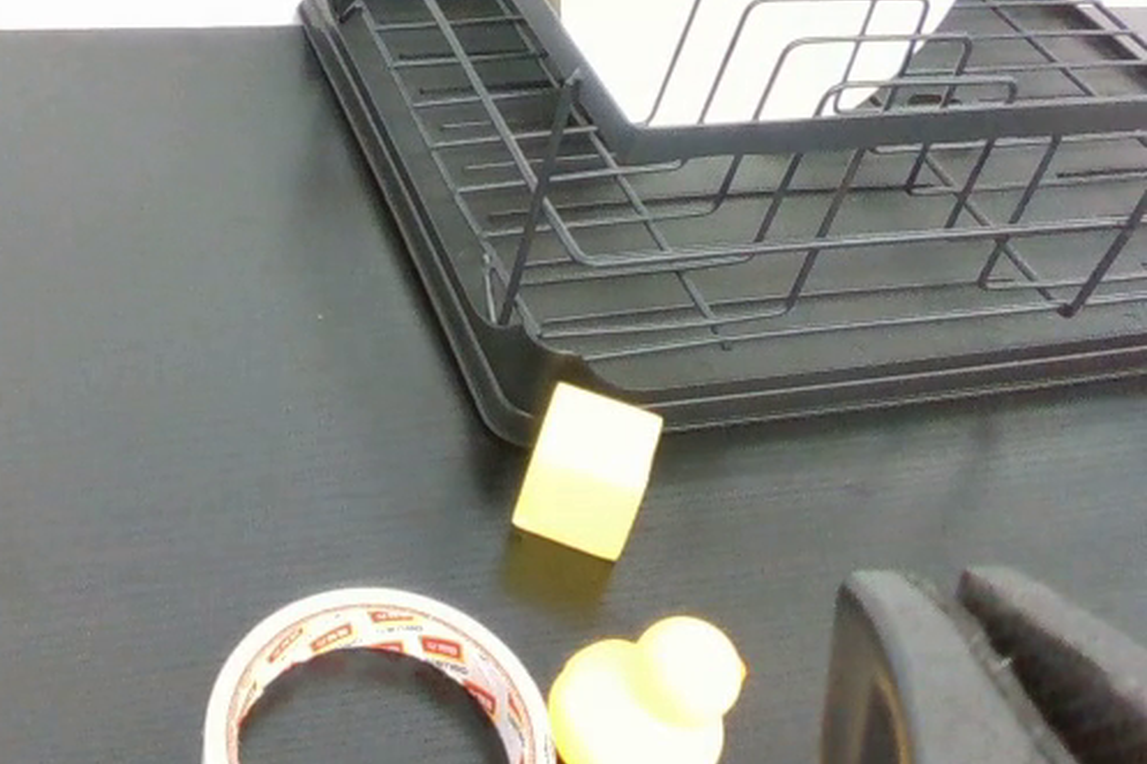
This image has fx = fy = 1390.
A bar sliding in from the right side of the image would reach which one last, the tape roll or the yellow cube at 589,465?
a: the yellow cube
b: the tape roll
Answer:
b
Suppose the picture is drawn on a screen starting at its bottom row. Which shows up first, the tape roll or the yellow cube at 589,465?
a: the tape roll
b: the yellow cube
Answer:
a
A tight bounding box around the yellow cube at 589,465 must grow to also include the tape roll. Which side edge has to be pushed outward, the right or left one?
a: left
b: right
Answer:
a
